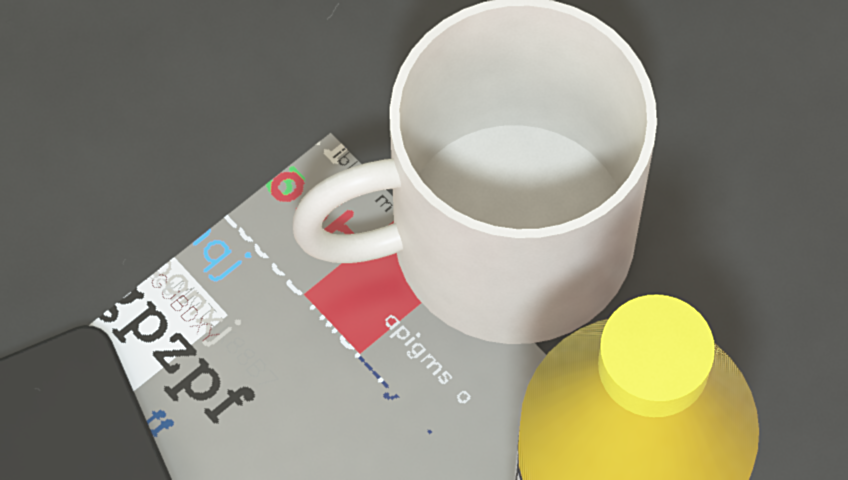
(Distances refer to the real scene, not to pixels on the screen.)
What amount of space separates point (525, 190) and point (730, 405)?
22.4cm

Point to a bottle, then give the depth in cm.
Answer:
(638,402), 67.3 cm

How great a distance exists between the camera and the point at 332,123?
37.02 inches

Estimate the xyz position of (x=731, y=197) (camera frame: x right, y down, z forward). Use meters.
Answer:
(0.112, -0.015, 0.928)

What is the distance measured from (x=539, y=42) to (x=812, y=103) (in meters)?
0.127

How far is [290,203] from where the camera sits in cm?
92.7

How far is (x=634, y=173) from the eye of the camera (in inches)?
32.48

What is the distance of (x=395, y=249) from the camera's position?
2.930ft

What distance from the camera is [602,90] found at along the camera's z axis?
2.887 ft

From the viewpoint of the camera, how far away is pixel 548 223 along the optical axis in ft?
3.015

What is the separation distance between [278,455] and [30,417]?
0.087 meters

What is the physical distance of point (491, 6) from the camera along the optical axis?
2.785ft

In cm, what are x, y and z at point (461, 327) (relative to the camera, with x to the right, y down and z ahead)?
(1.3, 3.1, 90.3)

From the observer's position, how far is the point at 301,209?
2.787 feet

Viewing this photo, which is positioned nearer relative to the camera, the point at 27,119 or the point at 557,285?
the point at 557,285

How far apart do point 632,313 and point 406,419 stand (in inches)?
9.01
